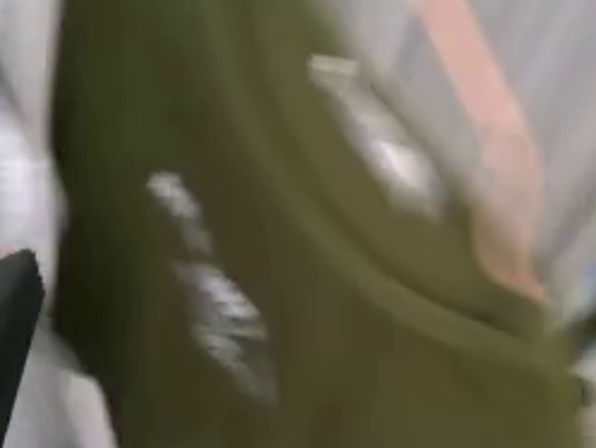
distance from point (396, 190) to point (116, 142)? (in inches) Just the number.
8.9
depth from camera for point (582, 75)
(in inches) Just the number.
43.6
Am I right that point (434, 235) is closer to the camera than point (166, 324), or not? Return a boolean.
true
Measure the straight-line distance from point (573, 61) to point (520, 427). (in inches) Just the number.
37.2
